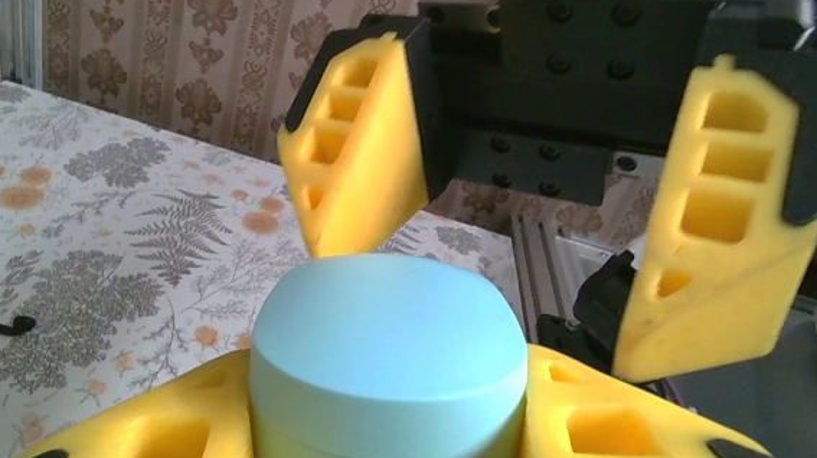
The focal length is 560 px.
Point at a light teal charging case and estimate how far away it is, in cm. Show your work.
Pixel: (389, 363)
Endpoints: (249, 388), (525, 388)
Span in pixels = 525 - 249 = 276 px
Physical span: about 3.5 cm
Distance from the camera = focal length * physical span / span in pixels = 560 * 3.5 / 276 = 7.1 cm
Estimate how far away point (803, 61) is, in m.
0.108
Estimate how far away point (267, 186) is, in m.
0.694
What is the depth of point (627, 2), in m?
0.134
